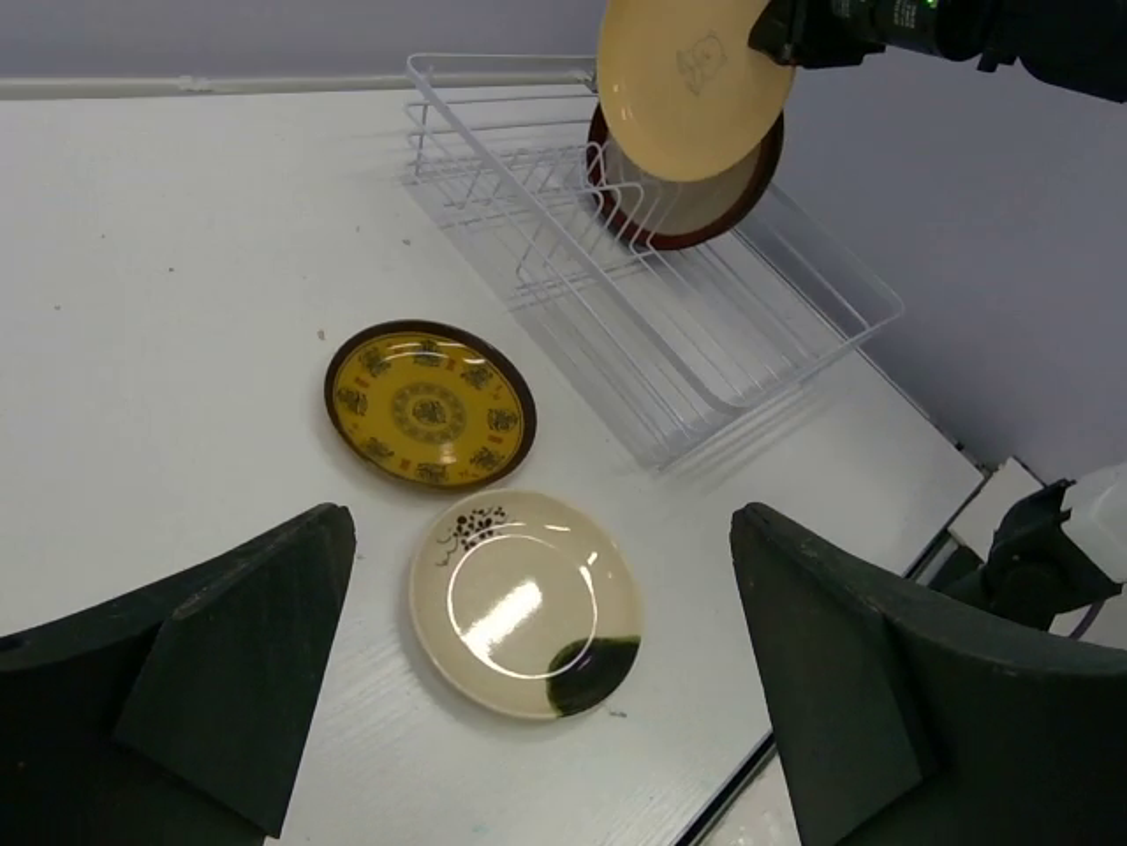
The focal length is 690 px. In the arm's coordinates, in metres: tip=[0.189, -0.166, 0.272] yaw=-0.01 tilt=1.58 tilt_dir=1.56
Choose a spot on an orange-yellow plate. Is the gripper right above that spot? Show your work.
Orange-yellow plate: pixel (425, 400)
Spot straight below the gripper: (363, 784)
Gap right in the image ≈ -0.003 m
Gap up in the image ≈ 0.254 m
Image right, in the arm's axes = (cos(yaw), sin(yaw)) = (cos(-0.01), sin(-0.01)) = (1.000, -0.010)
Image up, in the arm's axes = (-sin(yaw), cos(yaw)) = (0.010, 1.000)
Move = gap right × image right + gap up × image up = -0.003 × (1.000, -0.010) + 0.254 × (0.010, 1.000) = (0.000, 0.254) m
Target = tip + move = (0.189, -0.166) + (0.000, 0.254) = (0.189, 0.088) m
Distance to move = √(0.000² + 0.254²) = 0.254 m
Lined up (within 0.02 m)? 0.254 ≥ 0.02, so no
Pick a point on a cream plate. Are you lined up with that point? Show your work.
Cream plate: pixel (525, 608)
Spot straight below the gripper: (363, 784)
Gap right in the image ≈ 0.082 m
Gap up in the image ≈ 0.109 m
Image right, in the arm's axes = (cos(yaw), sin(yaw)) = (cos(-0.01), sin(-0.01)) = (1.000, -0.010)
Image up, in the arm's axes = (-sin(yaw), cos(yaw)) = (0.010, 1.000)
Move = gap right × image right + gap up × image up = 0.082 × (1.000, -0.010) + 0.109 × (0.010, 1.000) = (0.083, 0.108) m
Target = tip + move = (0.189, -0.166) + (0.083, 0.108) = (0.272, -0.058) m
Distance to move = √(0.083² + 0.108²) = 0.136 m
Lined up (within 0.02 m)? 0.136 ≥ 0.02, so no
